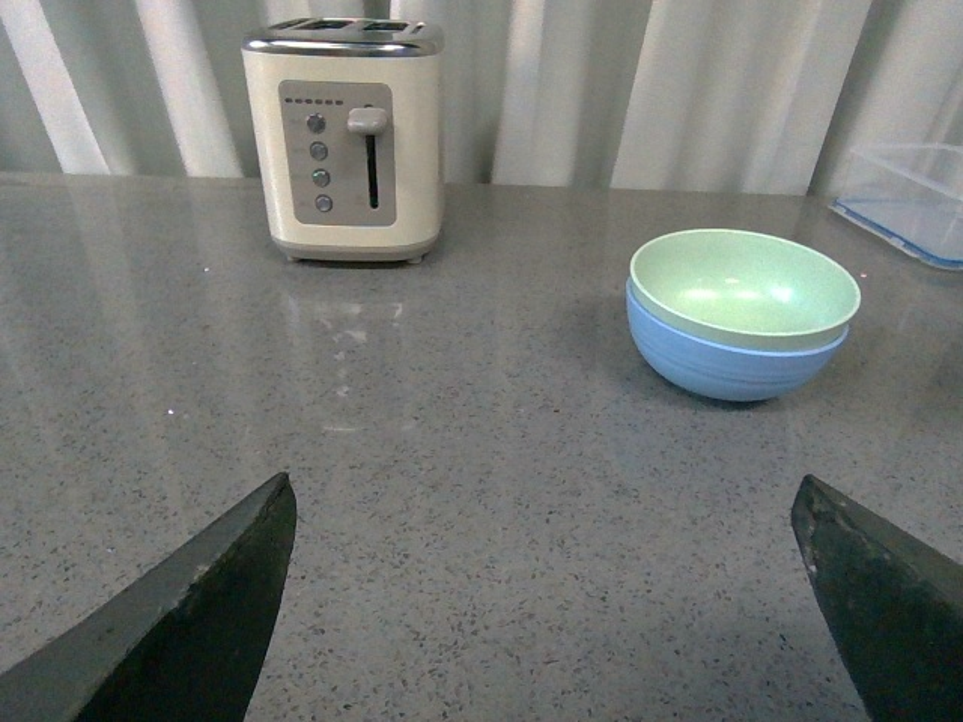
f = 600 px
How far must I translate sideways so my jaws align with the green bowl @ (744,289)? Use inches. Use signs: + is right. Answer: +7.0
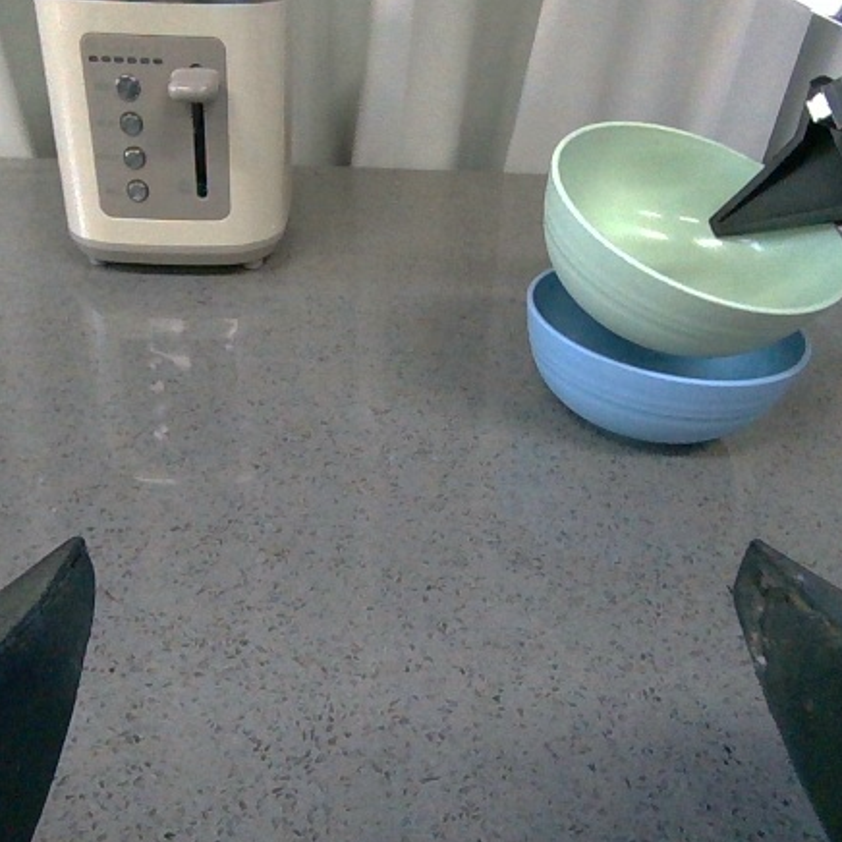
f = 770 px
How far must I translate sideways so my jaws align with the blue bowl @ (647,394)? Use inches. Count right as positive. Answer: +4.9
